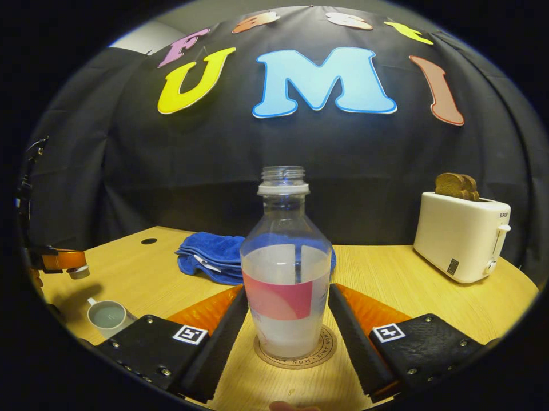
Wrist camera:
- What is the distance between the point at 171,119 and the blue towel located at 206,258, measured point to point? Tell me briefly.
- ~540 millimetres
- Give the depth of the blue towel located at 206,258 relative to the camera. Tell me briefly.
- About 301 millimetres.
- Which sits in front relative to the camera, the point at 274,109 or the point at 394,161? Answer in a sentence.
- It's the point at 394,161.
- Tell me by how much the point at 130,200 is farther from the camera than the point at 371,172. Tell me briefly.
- 296 millimetres behind.
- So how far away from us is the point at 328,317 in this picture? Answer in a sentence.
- The point at 328,317 sits about 181 millimetres away.
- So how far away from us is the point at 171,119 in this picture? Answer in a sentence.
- The camera is 502 millimetres from the point at 171,119.
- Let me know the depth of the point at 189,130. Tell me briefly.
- Around 487 millimetres.
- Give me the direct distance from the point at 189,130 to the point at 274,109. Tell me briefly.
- About 277 millimetres apart.
